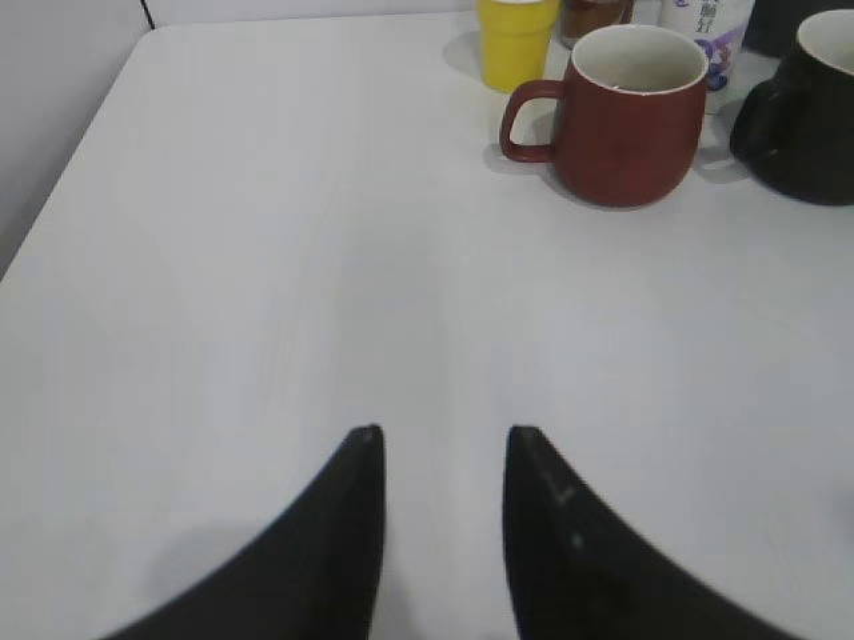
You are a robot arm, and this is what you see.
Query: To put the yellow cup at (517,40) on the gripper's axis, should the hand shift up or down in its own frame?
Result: up
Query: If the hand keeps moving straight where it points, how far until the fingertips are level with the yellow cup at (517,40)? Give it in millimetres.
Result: 408
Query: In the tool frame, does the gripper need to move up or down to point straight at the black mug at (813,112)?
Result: up
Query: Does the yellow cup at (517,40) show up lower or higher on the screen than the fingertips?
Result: higher
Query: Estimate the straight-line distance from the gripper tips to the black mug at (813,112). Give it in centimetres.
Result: 36.4
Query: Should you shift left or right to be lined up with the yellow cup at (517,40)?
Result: right
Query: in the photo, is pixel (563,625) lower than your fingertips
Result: yes
